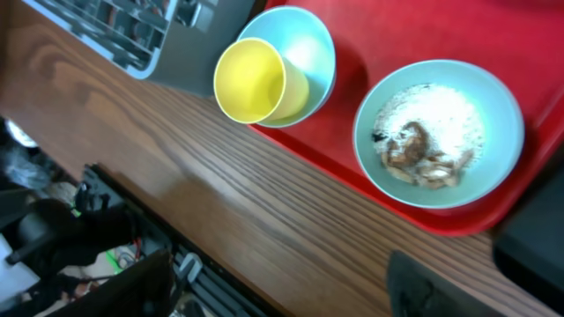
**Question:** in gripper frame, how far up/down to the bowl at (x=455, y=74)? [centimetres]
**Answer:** 3.7 up

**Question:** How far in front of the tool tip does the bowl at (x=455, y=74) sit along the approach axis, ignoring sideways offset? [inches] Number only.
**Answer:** 6.7

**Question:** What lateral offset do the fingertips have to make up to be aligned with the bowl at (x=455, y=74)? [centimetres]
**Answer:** 14.3 right

